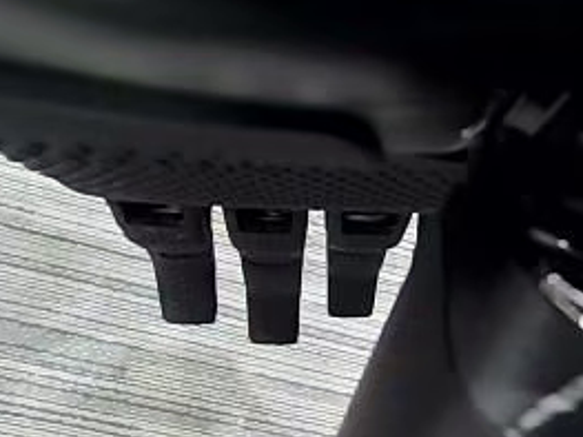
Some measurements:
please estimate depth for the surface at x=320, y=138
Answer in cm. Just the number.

6.9

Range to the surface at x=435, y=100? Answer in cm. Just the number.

6.4

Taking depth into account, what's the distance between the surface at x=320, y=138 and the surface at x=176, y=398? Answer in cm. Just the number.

54.1

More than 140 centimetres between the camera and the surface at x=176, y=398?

No.

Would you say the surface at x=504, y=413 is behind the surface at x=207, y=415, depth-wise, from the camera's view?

No.

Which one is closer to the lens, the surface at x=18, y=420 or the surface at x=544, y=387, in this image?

surface at x=544, y=387

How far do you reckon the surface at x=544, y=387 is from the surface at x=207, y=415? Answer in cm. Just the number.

54.6

